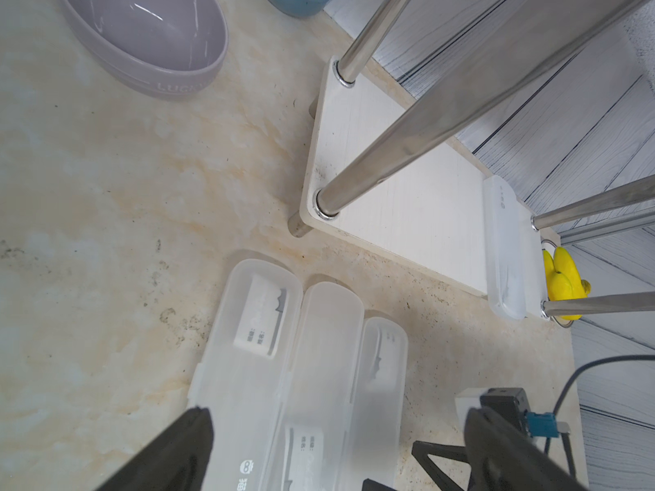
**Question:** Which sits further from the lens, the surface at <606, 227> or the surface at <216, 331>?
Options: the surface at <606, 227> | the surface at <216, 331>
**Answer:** the surface at <606, 227>

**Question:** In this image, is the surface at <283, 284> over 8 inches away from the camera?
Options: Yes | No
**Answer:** Yes

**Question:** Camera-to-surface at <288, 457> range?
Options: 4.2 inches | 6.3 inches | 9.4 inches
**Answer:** 9.4 inches

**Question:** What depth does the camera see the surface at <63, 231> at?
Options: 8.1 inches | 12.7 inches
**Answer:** 8.1 inches

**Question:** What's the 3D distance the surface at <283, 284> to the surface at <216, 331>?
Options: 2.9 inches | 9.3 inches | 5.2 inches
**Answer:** 2.9 inches

